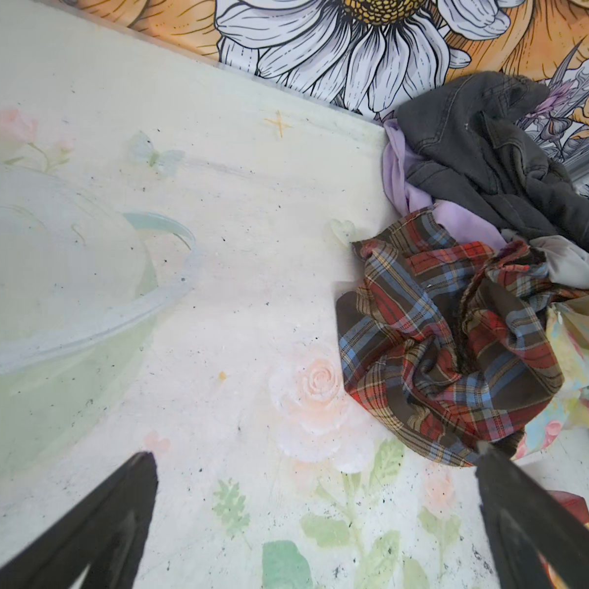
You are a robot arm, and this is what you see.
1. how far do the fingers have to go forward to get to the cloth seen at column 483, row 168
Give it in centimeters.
Approx. 36.4 centimeters.
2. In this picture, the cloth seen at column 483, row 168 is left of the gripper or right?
Right.
